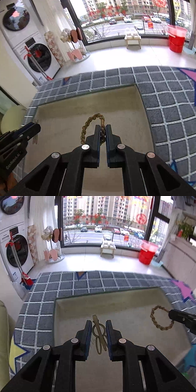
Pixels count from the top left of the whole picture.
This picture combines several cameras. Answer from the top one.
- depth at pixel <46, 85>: 0.384 m
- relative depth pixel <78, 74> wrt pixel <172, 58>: -0.707 m
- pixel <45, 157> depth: 0.180 m
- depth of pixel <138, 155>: 0.062 m
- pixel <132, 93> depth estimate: 0.203 m
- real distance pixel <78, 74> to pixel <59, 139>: 0.228 m
